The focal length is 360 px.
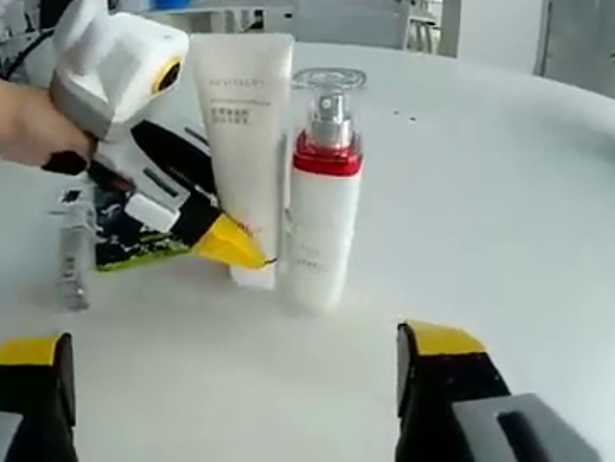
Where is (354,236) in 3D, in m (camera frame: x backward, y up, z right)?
(-0.328, -0.006, 0.044)

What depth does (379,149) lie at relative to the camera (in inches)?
18.16

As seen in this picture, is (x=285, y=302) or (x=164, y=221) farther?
(x=285, y=302)

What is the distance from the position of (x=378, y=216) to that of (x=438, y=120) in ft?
0.975

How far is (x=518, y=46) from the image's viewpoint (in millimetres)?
2105

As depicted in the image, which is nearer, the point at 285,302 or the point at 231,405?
the point at 231,405

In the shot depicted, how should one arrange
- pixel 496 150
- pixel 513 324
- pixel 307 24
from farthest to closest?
pixel 307 24 > pixel 496 150 > pixel 513 324

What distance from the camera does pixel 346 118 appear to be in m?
0.178

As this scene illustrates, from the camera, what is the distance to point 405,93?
0.648 meters

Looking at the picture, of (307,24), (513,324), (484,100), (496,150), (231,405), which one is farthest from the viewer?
(307,24)

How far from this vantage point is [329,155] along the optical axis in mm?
183

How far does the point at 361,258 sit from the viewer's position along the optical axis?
307 millimetres

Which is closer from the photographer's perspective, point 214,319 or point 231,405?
point 231,405

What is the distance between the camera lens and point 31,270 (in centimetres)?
25.8

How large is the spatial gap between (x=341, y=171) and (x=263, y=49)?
0.250 feet

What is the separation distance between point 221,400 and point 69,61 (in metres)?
0.222

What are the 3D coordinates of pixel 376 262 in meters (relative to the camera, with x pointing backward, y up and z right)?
(-0.303, -0.028, 0.060)

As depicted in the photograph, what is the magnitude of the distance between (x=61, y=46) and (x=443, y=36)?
2.990 m

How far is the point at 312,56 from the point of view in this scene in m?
0.863

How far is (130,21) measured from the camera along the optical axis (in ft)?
0.525

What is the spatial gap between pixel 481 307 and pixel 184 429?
0.234 metres

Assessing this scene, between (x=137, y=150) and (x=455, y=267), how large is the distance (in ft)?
0.898

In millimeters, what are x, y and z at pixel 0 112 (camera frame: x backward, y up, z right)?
(-154, 70, -194)
